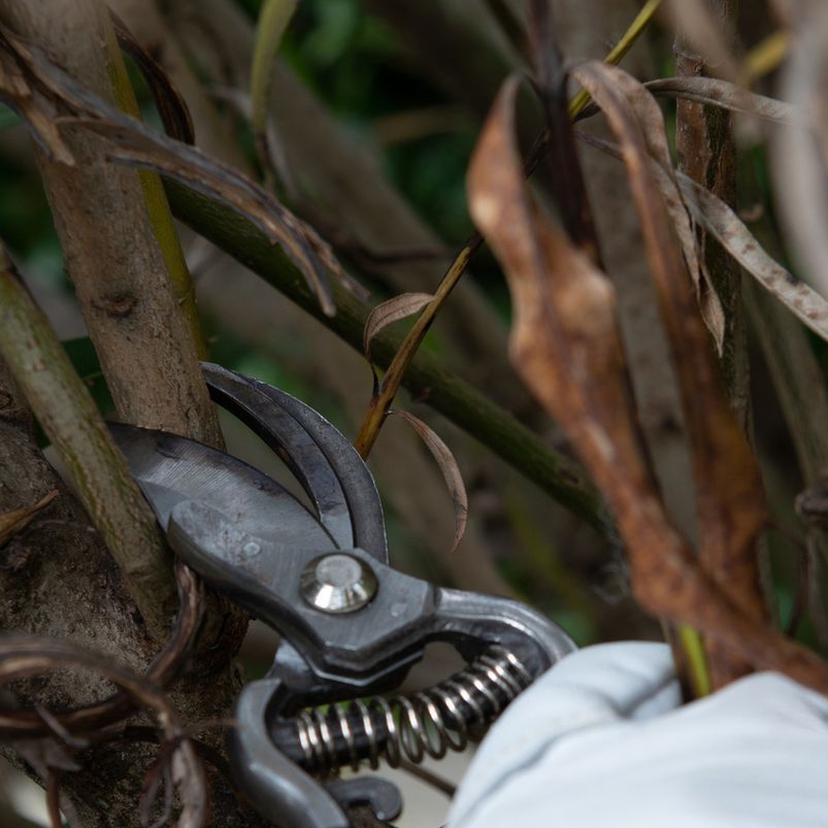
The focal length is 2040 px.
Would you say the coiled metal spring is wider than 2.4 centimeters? Nope
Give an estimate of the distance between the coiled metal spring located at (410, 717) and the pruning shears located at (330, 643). Approx. 2.4 centimeters
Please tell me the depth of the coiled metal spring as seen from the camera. Approx. 38.3 centimeters
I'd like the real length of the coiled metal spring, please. Approx. 4.8 centimeters
